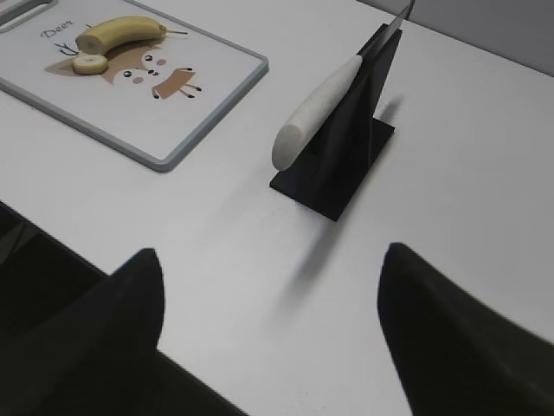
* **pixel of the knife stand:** x=346, y=147
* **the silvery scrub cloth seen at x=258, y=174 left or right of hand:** not found
